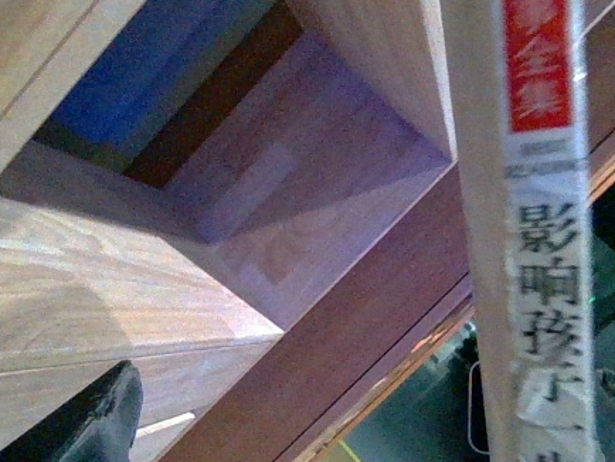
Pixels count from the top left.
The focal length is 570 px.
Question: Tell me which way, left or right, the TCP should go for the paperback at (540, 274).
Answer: right

